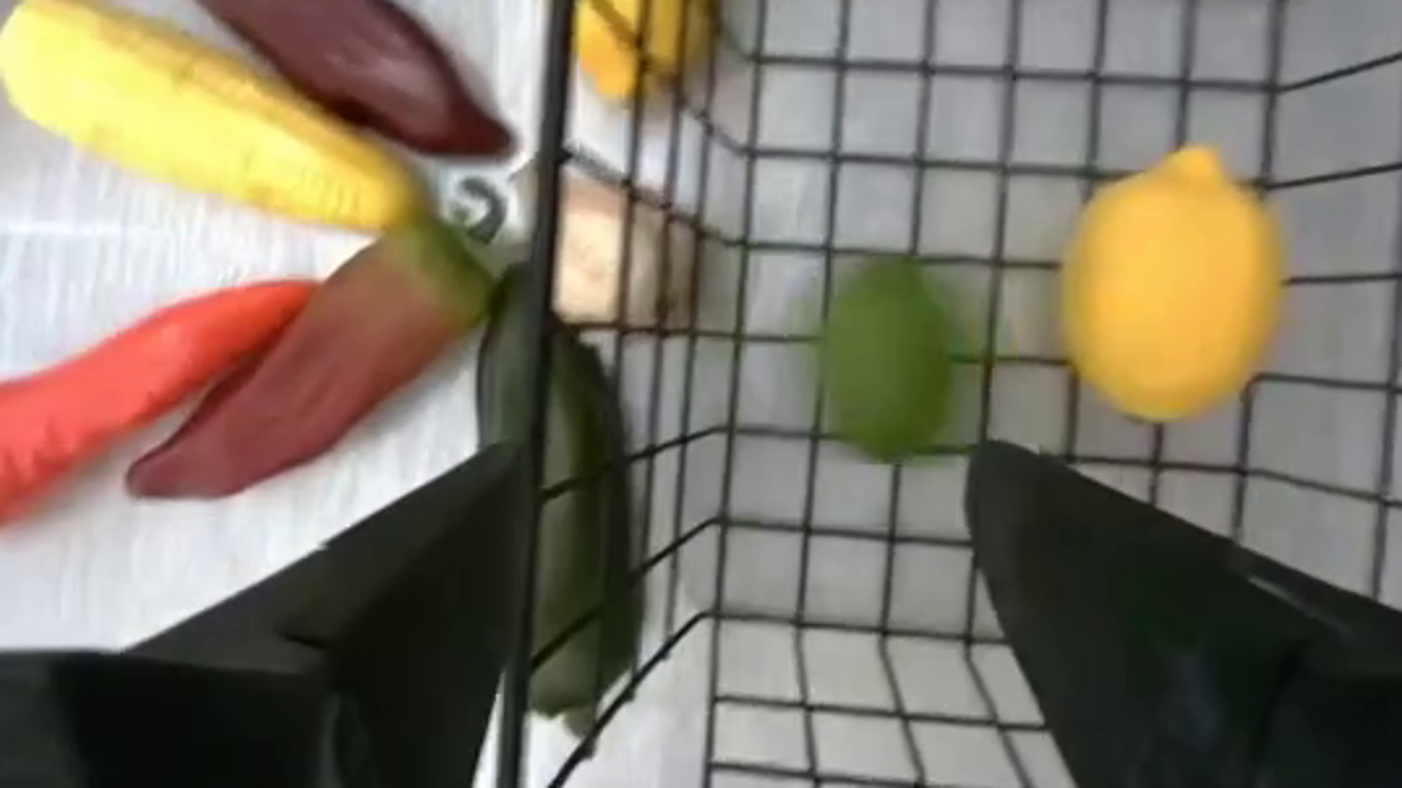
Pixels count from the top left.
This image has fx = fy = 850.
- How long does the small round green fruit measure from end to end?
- 0.059 m
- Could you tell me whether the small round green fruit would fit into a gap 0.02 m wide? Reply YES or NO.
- NO
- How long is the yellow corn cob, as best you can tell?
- 0.129 m
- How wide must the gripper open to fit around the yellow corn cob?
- 0.042 m
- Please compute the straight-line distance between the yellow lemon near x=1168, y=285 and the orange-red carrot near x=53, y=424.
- 0.302 m
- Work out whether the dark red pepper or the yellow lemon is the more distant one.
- the dark red pepper
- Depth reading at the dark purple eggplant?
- 0.237 m
